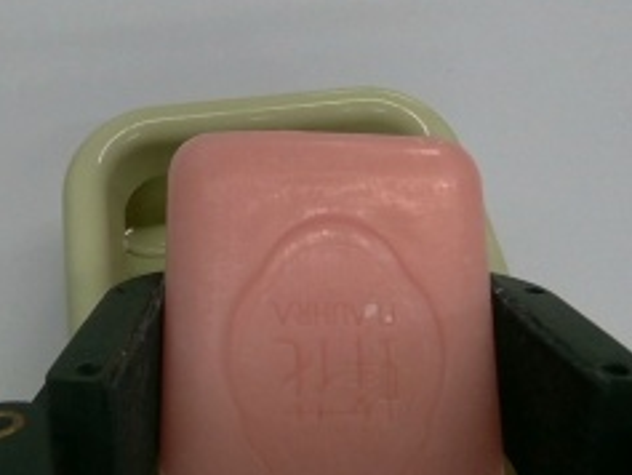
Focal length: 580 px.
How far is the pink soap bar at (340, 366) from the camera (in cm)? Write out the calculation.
Real span: about 4.7 cm
Opposite edges: (166, 366), (494, 366)
Span in the image = 494 - 166 = 328 px
Depth = focal length * real span / span in the image = 580 * 4.7 / 328 = 8.3 cm
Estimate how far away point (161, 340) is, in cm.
8.6
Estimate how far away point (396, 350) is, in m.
0.081
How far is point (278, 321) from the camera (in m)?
0.080
